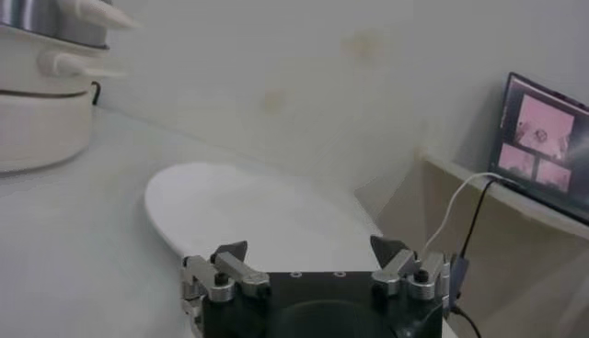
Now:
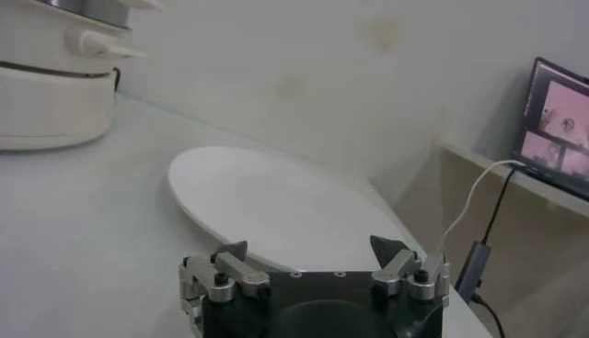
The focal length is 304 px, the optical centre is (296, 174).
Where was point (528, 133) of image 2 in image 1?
[505, 145]
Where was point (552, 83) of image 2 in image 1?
[525, 96]
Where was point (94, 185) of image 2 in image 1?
[68, 206]
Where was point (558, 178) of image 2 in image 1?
[532, 189]
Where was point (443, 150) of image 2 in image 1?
[424, 162]
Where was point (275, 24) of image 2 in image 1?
[257, 40]
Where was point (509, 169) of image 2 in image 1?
[486, 181]
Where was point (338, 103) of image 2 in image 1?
[320, 117]
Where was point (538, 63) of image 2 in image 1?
[512, 78]
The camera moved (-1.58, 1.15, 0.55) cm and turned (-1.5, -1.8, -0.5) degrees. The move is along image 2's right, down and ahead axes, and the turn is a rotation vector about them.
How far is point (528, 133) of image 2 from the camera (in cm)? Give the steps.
Match in image 1: (505, 145)
Lens distortion: small
Corrected for the turn = (505, 145) rotated by (1.5, 1.8, 0.5) degrees = (520, 138)
Disparity in x = 520 − 528 = -8 px, too small to triangulate
Depth by eye ≈ 68.5 cm
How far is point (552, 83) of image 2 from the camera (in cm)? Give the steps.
Match in image 1: (525, 96)
Lens distortion: small
Corrected for the turn = (525, 96) rotated by (1.5, 1.8, 0.5) degrees = (543, 88)
Disparity in x = 543 − 552 = -9 px, too small to triangulate
Depth by eye ≈ 69.8 cm
